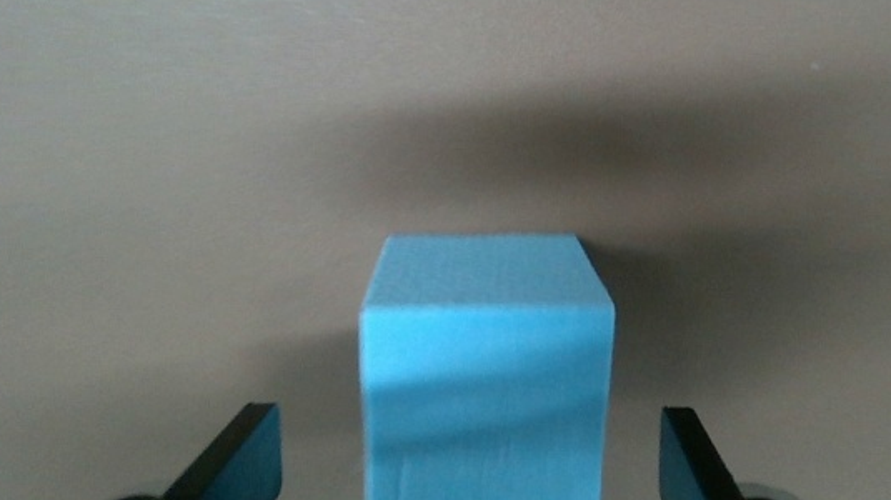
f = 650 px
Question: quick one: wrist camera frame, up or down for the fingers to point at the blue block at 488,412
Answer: up

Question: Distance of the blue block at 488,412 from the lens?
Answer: 144 millimeters

